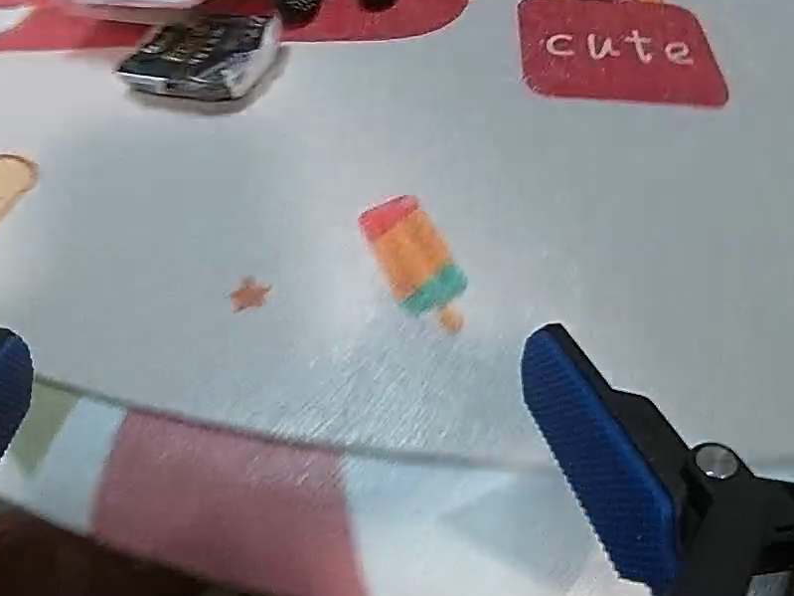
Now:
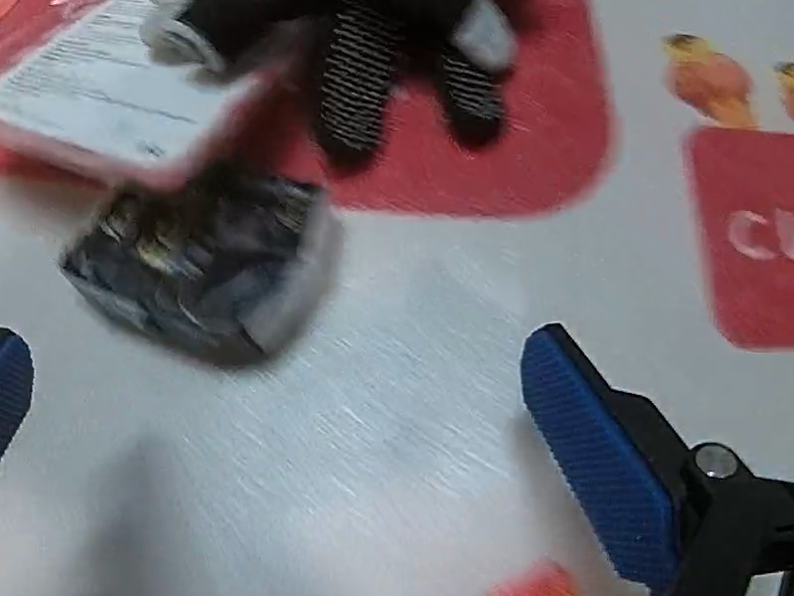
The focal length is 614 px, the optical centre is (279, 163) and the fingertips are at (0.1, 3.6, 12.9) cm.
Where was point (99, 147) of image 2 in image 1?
out of view
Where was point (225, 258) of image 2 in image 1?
[217, 54]
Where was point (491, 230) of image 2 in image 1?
[379, 45]
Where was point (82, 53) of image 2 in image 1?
out of view
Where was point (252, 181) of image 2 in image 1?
[237, 18]
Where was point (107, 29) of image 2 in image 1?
out of view
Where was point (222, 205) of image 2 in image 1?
[218, 31]
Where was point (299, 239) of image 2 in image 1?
[259, 42]
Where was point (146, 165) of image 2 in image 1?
[179, 8]
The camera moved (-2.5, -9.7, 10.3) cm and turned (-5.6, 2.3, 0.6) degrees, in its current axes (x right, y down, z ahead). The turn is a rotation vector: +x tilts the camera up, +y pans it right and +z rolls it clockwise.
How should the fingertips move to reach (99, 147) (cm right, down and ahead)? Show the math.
In image 1: out of view, so can't triangulate
Depth ~ 15.8 cm
Right of the camera ~ -4.8 cm
Down from the camera ~ -0.4 cm
From the fingertips = (right, down, depth) - fingertips = (-4.8, -0.4, 15.8) - (0.1, 3.6, 12.9) = (-4.9, -4.0, 2.9) cm
Between the fingers? no
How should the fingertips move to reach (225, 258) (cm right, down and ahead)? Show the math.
In image 1: (217, 54)
Lens distortion: small
Without the rotation = (217, 54) rotated by (5.6, -2.3, -0.6) degrees = (189, -9)
Shift in y = -9 - 258 = -267 px
Pixels from centre = -9 - 163 = -172 px
Depth = (focal length * move down - pixels from centre * move ahead) / shift = (614 * (-9.7) - (-172) * 10.3) / (-267) = (-5955.8 - (-1771.6)) / (-267) = -4184.2 / (-267) = 15.7 cm
Right of the camera = (x - centre x) * depth / focal length = (225 - 279) * 15.7 / 614 = -1.4 cm
Down from the camera = (y - centre y) * depth / focal length = (258 - 163) * 15.7 / 614 = 2.4 cm
From the fingertips = (right, down, depth) - fingertips = (-1.4, 2.4, 15.7) - (0.1, 3.6, 12.9) = (-1.5, -1.2, 2.8) cm
Between the fingers? no
